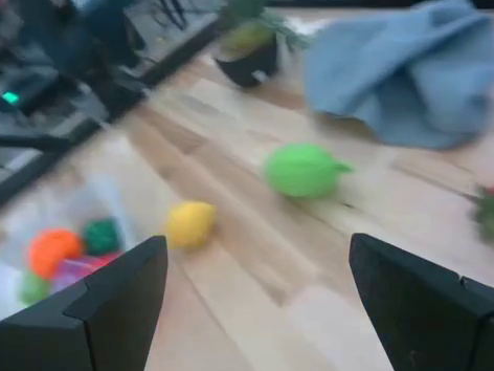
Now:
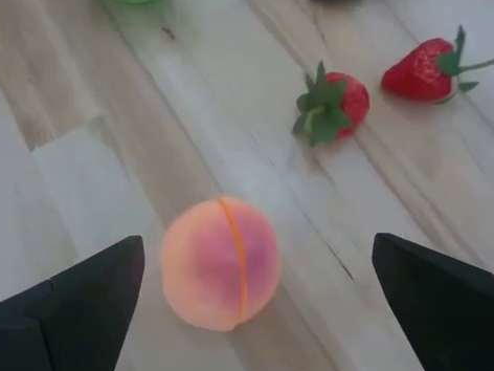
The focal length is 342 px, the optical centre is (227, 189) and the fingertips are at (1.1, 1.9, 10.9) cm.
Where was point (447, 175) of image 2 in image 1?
out of view
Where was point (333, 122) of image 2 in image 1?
out of view
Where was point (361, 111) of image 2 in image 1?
out of view
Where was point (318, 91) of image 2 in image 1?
[488, 202]
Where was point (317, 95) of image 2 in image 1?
[489, 206]
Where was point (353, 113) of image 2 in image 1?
out of view
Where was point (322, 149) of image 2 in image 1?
out of view
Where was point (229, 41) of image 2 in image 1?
[393, 195]
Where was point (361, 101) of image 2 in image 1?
out of view
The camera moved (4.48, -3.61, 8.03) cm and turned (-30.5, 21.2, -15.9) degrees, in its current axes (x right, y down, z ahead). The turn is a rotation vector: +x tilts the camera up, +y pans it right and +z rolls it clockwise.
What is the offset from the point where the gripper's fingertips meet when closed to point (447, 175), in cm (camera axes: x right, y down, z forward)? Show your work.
Match in image 1: out of view, so can't triangulate
Depth by eye ≈ 18.4 cm
Right of the camera ≈ 12.0 cm
Down from the camera ≈ -0.7 cm
From the fingertips = (right, down, depth) - fingertips = (12.0, -0.7, 18.4) - (1.1, 1.9, 10.9) = (10.9, -2.6, 7.5) cm
Is that point where the fingertips would close? no
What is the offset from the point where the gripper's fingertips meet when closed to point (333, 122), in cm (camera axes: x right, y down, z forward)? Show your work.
Match in image 1: out of view, so can't triangulate
Depth by eye ≈ 16.3 cm
Right of the camera = (x - centre x) * depth / focal length = (333 - 227) * 16.3 / 342 = 5.1 cm
Down from the camera = (y - centre y) * depth / focal length = (122 - 189) * 16.3 / 342 = -3.2 cm
From the fingertips = (right, down, depth) - fingertips = (5.1, -3.2, 16.3) - (1.1, 1.9, 10.9) = (4.0, -5.1, 5.4) cm
Is that point where the fingertips would close? no
